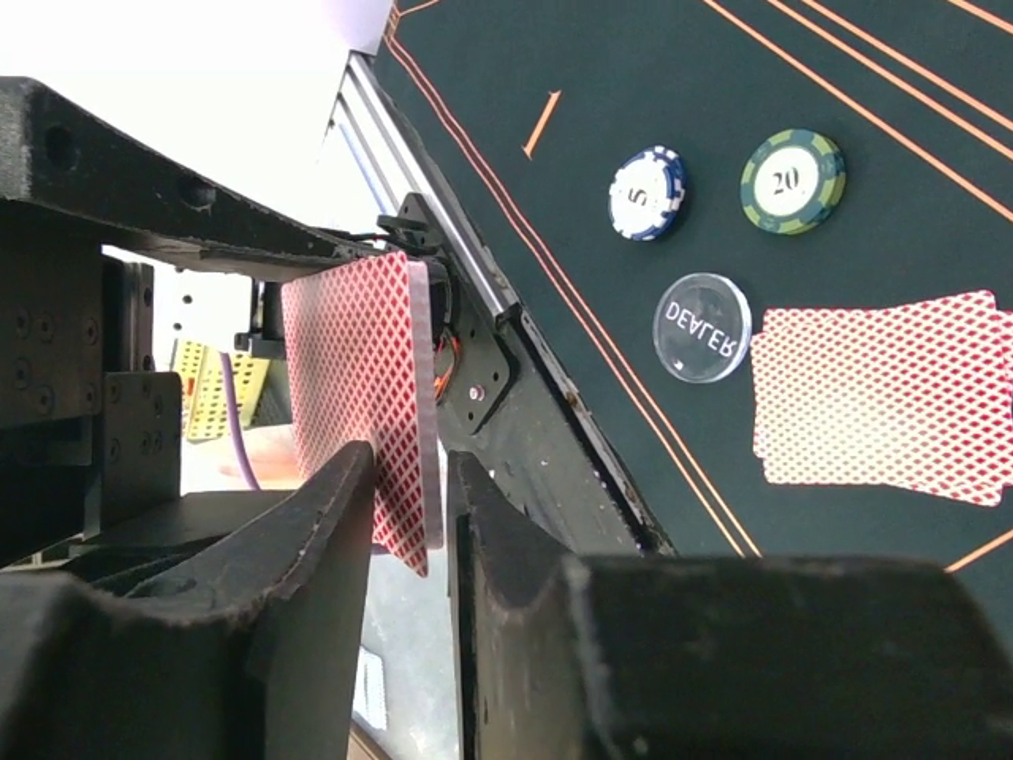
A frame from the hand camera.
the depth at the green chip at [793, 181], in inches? 10.5
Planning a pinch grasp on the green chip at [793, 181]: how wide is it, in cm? 4.0
